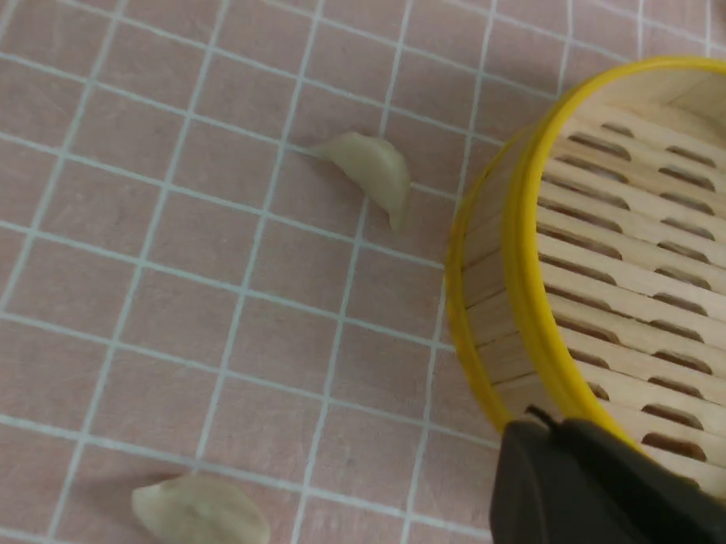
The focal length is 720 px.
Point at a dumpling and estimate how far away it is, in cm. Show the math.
Pixel: (207, 521)
Opposite edges: (141, 522), (267, 522)
Size in pixels = 267 - 141 = 126 px
Actual size ~ 5.5 cm
Distance from the camera = focal length * actual size / size in pixels = 720 * 5.5 / 126 = 31.4 cm
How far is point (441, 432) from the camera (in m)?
0.348
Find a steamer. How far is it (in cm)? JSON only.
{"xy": [516, 262], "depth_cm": 30.0}
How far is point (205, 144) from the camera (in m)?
0.367
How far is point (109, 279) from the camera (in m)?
0.332
